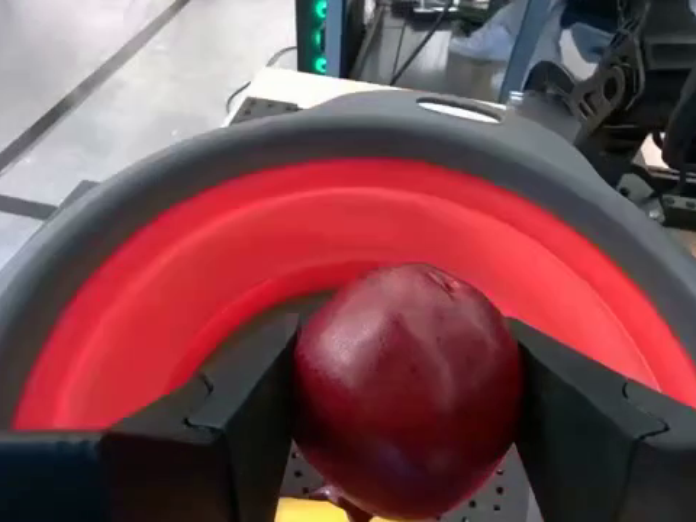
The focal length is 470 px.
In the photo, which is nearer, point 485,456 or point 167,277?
point 485,456

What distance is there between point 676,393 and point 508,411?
0.083 m

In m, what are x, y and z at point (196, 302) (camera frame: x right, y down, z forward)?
(-0.054, 0.015, 0.168)

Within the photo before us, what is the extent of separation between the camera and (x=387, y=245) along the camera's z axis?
0.620 feet

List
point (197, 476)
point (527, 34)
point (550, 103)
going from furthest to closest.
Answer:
point (527, 34)
point (550, 103)
point (197, 476)

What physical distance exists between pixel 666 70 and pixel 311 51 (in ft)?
5.608

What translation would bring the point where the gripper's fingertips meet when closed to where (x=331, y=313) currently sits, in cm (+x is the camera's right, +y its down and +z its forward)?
(-1.6, -1.0, -1.9)

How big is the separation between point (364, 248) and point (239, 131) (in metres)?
0.065

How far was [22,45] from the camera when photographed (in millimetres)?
2264

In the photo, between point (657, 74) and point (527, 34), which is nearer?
point (657, 74)

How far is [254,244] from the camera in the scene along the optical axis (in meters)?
0.178

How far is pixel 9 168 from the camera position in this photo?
1.686 meters

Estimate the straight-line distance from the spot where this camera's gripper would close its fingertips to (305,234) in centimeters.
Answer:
8.6

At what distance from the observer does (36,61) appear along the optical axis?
218.4cm

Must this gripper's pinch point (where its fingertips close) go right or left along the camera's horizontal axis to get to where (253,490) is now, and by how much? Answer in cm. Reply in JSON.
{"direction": "left", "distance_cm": 2.7}

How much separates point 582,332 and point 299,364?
0.116 meters

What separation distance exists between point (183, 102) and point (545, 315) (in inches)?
84.11

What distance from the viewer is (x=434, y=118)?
177 millimetres

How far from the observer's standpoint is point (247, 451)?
0.225 feet

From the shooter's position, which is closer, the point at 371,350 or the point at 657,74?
the point at 371,350

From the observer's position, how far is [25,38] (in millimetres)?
2319

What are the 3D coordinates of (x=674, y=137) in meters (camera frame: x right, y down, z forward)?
(0.155, -0.059, 0.217)

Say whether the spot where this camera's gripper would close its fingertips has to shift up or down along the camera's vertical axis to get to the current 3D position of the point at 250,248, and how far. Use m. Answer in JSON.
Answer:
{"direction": "up", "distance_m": 0.025}

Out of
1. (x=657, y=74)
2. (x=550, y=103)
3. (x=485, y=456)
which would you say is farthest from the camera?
(x=550, y=103)

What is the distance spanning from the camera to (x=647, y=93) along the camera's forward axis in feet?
1.210

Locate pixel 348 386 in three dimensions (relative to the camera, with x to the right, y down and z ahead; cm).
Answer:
(0.0, 2.1, 7.9)

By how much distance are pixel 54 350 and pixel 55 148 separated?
1987 mm
